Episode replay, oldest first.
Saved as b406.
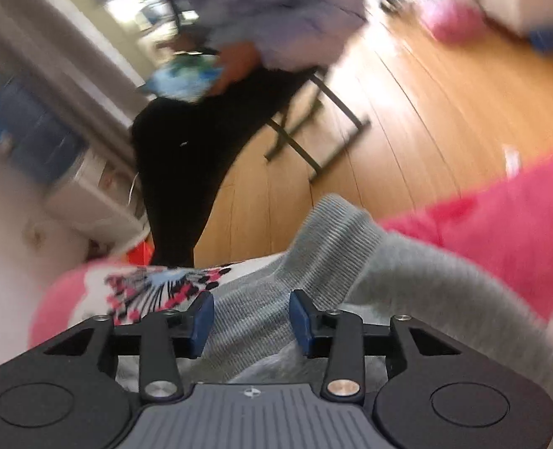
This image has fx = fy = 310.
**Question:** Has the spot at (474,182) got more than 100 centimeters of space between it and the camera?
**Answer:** No.

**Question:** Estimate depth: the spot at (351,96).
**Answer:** It's roughly 97.0 centimeters from the lens.

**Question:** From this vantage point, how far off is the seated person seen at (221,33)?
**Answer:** 54.6 centimeters or so.

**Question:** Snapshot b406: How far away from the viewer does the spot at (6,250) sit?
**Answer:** 78.0 centimeters.

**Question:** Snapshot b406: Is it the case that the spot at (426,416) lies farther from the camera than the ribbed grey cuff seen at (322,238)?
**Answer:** No.

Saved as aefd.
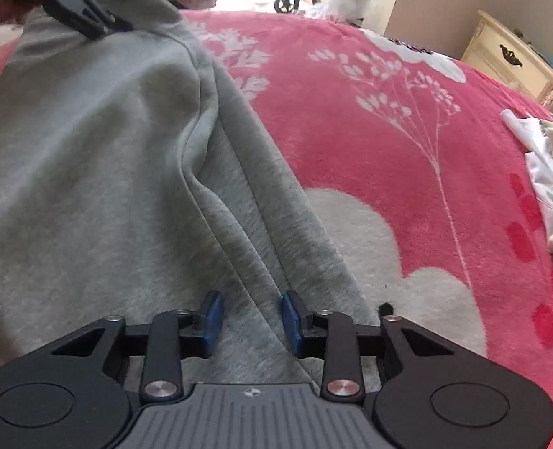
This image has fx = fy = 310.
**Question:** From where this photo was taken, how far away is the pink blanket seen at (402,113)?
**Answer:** 27.8 centimeters or so.

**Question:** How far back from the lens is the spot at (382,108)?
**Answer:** Roughly 27.4 centimeters from the viewpoint.

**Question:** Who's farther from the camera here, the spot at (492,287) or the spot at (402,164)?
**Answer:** The spot at (402,164) is farther.

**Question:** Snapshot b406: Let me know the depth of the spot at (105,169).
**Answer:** Estimated at 98.2 centimeters.

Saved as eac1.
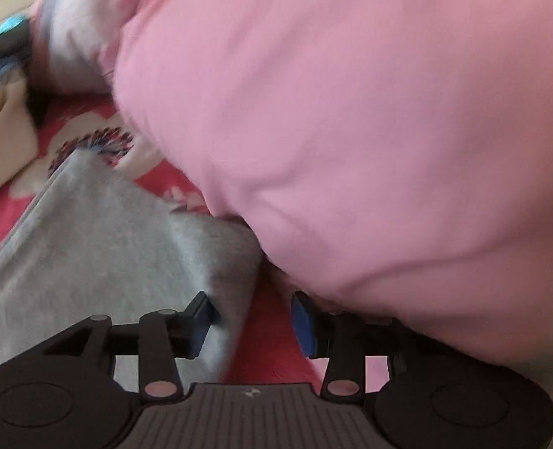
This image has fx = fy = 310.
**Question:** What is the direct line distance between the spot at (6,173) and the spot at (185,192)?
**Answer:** Somewhere around 25.6 centimeters.

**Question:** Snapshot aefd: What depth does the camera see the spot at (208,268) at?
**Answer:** Somewhere near 13.7 centimeters.

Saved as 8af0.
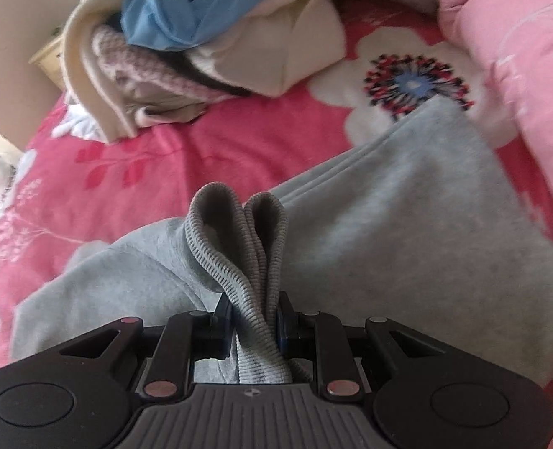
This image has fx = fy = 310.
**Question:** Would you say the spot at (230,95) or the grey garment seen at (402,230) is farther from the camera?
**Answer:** The spot at (230,95) is more distant.

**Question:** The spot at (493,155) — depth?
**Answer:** The camera is 20.7 centimeters from the spot at (493,155).

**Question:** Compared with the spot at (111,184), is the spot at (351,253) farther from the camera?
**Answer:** No.

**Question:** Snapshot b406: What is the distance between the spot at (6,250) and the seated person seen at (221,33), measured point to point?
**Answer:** Roughly 97.9 centimeters.

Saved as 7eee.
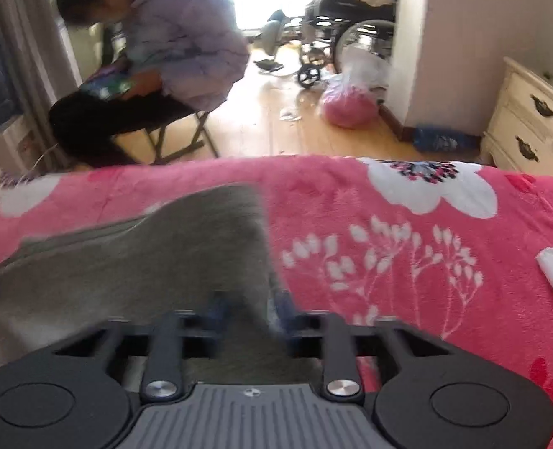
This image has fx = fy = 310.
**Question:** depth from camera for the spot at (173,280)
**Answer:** Its depth is about 13.0 centimeters.

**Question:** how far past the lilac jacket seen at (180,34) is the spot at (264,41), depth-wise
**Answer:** It's 90.0 centimeters deeper.

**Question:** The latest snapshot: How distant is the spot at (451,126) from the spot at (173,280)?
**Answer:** Close to 146.6 centimeters.

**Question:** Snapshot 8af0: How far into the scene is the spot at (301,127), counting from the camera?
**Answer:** 29.9 centimeters, roughly.

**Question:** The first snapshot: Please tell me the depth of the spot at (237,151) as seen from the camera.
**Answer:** Looks like 63.0 centimeters.

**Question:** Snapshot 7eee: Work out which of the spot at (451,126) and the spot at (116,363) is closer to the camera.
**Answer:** The spot at (116,363) is closest.

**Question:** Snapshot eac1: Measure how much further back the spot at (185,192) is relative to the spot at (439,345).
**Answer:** The spot at (185,192) sits 20.0 centimeters further back.

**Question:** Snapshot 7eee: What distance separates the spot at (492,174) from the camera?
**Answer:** 34.0 centimeters from the camera.

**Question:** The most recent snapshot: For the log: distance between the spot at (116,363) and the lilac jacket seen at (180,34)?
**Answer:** ~84.6 centimeters

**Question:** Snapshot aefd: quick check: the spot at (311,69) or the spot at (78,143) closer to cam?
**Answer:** The spot at (78,143) is closer.

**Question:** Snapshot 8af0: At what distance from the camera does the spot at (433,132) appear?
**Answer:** I'd say 23.2 centimeters.

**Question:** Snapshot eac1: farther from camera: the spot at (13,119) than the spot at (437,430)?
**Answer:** Yes.

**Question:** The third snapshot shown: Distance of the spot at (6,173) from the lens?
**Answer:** The spot at (6,173) sits about 28.0 centimeters away.

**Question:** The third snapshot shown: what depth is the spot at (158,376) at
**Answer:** I'd estimate 5.9 centimeters.

